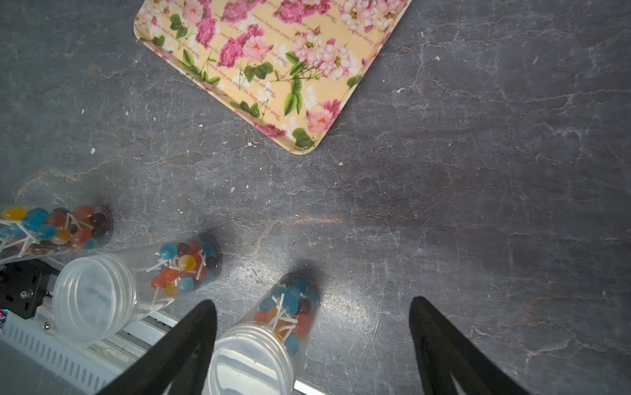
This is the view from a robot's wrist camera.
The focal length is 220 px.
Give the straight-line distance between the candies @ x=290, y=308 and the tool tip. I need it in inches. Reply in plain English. 4 in away.
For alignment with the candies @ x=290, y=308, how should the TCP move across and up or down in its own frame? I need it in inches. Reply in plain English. It's 1 in left and 3 in down.
